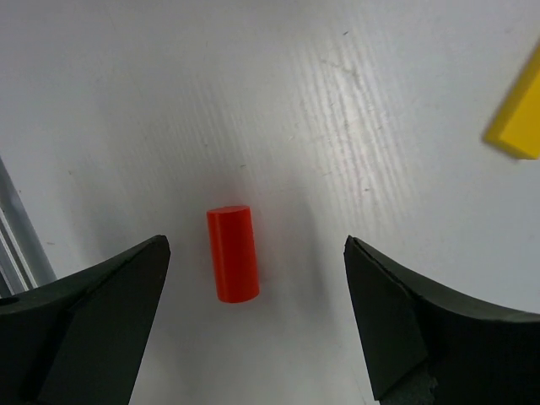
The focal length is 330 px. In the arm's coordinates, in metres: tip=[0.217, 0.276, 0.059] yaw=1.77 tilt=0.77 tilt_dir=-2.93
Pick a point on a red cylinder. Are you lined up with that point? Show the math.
Red cylinder: pixel (229, 223)
Going straight down, the gripper lands at: (261, 226)
Offset right in the picture ≈ -0.016 m
Offset up in the picture ≈ 0.005 m
Picture right, in the arm's axes = (cos(yaw), sin(yaw)) = (cos(1.77), sin(1.77)) = (-0.198, 0.980)
Picture up, in the arm's axes = (-sin(yaw), cos(yaw)) = (-0.980, -0.198)
Move = offset right × picture right + offset up × picture up = -0.016 × (-0.198, 0.980) + 0.005 × (-0.980, -0.198) = (-0.002, -0.017) m
Goal = tip + move = (0.217, 0.276) + (-0.002, -0.017) = (0.215, 0.259) m
Distance to move = √((-0.002)² + (-0.017)²) = 0.017 m
Lined up (within 0.02 m)? 0.017 < 0.02, so yes
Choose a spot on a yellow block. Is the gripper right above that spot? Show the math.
Yellow block: pixel (515, 130)
Going straight down, the gripper lands at: (261, 226)
Offset right in the picture ≈ 0.135 m
Offset up in the picture ≈ 0.055 m
Picture right, in the arm's axes = (cos(yaw), sin(yaw)) = (cos(1.77), sin(1.77)) = (-0.198, 0.980)
Picture up, in the arm's axes = (-sin(yaw), cos(yaw)) = (-0.980, -0.198)
Move = offset right × picture right + offset up × picture up = 0.135 × (-0.198, 0.980) + 0.055 × (-0.980, -0.198) = (-0.081, 0.121) m
Goal = tip + move = (0.217, 0.276) + (-0.081, 0.121) = (0.136, 0.397) m
Distance to move = √((-0.081)² + 0.121²) = 0.146 m
Lined up (within 0.02 m)? 0.146 ≥ 0.02, so no
